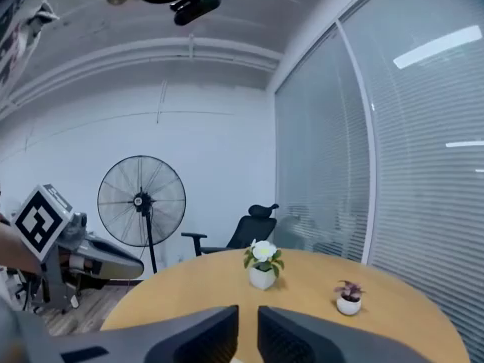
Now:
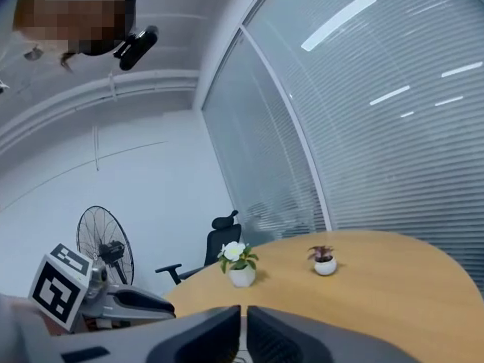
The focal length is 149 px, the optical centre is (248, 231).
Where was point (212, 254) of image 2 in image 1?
[238, 238]
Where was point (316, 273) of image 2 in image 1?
[336, 307]
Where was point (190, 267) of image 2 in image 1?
[214, 243]
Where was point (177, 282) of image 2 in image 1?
[197, 254]
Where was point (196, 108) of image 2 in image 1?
[270, 90]
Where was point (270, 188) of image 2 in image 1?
[319, 195]
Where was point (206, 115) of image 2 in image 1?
[278, 100]
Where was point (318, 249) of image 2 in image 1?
[349, 285]
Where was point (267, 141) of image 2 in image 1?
[333, 146]
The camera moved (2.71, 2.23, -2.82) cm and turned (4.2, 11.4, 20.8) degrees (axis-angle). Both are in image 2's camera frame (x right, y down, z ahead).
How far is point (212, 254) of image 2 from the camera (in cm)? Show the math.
Match in image 1: (238, 238)
Lens distortion: small
Corrected for the turn = (238, 238) rotated by (-4.2, -11.4, -20.8) degrees = (213, 258)
Parallax in y = 258 − 254 = 4 px, too small to triangulate
Depth by eye ≈ 146.4 cm
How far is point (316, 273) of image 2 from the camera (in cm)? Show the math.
Match in image 1: (336, 307)
Lens distortion: too large to triangulate
Depth by eye ≈ 41.7 cm
